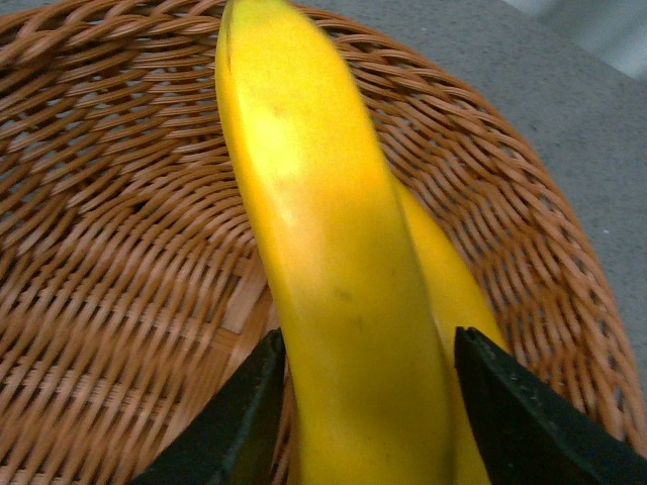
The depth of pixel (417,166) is 18.0 centimeters.
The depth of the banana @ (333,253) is 8.3 centimeters.
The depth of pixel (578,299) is 15.0 centimeters.
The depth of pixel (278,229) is 8.5 centimeters.
